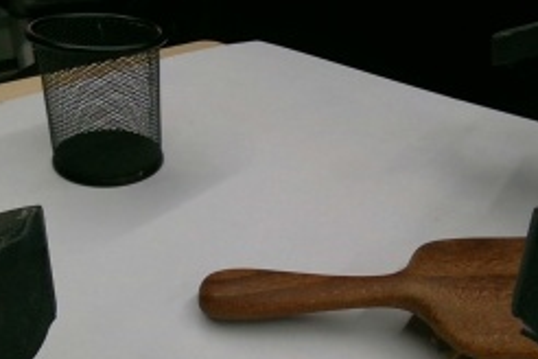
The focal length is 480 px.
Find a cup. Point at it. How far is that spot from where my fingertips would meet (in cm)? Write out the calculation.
Where the fingertips would meet: at (296, 232), depth ≈ 11.2 cm
Cup: at (95, 49), depth ≈ 28.6 cm
Ahead = object depth − fingertip depth = 28.6 − 11.2 = 17.4 cm
Right of the fingertips ≈ -10.6 cm
Down from the fingertips ≈ -10.7 cm
Total distance = √(ahead² + right² + down²) = √(17.4² + (-10.6)² + (-10.7)²) = 23.0 cm
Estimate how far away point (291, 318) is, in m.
0.255
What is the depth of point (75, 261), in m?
0.274
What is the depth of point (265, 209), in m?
0.338
